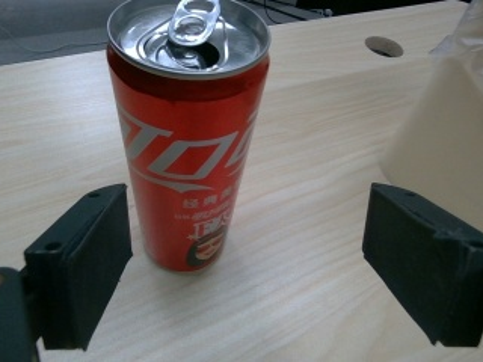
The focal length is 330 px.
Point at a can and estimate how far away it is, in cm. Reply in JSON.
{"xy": [189, 88], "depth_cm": 9.8}
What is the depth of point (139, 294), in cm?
19.7
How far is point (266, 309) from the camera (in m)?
0.200
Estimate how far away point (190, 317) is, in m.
0.193
